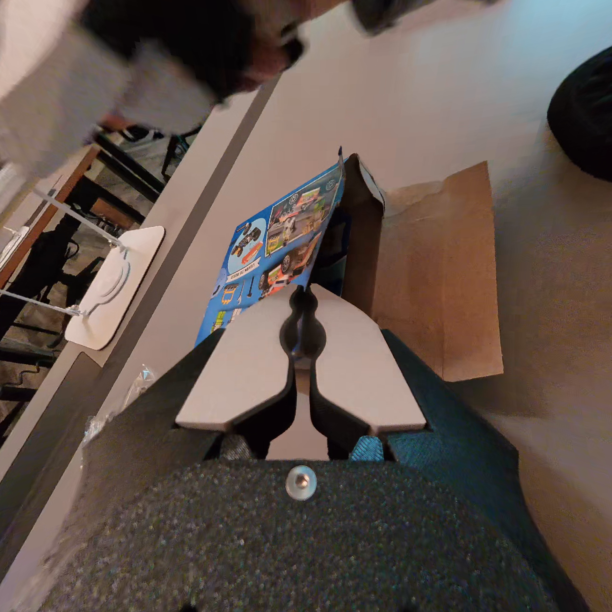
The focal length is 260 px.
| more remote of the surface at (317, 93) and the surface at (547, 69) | The surface at (317, 93). |
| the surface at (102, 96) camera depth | 3.0 in. |
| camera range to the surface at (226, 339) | 3.5 in. |
